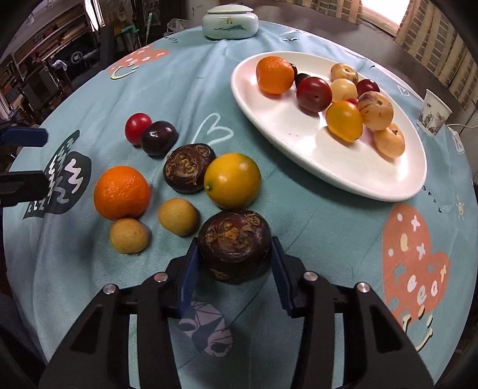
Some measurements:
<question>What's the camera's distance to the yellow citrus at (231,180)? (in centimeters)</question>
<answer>11.1</answer>
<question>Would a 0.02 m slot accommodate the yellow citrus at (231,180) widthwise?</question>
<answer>no</answer>
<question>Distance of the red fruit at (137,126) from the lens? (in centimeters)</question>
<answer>14.8</answer>
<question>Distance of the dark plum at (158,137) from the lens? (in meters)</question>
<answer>0.144</answer>
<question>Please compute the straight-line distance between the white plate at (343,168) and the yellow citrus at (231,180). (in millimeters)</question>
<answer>105</answer>
